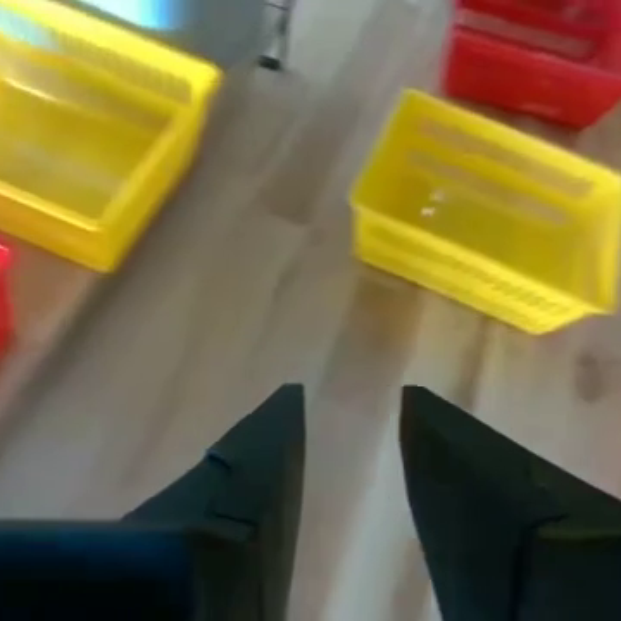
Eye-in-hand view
Hey, the gripper's getting a bit close to the yellow basket at (489, 213) — which way should it scoot sideways to back off?
=> Left
Can you confirm whether the red basket at (545, 59) is to the right of the gripper?
=> Yes
Would advancing the gripper 0.6 metres along its pointing direction leave the fingertips short of the point level with the red basket at (545, 59)?
=> No
On screen, is the red basket at (545, 59) positioned down or up compared with the yellow basket at (489, 213)?
=> Up
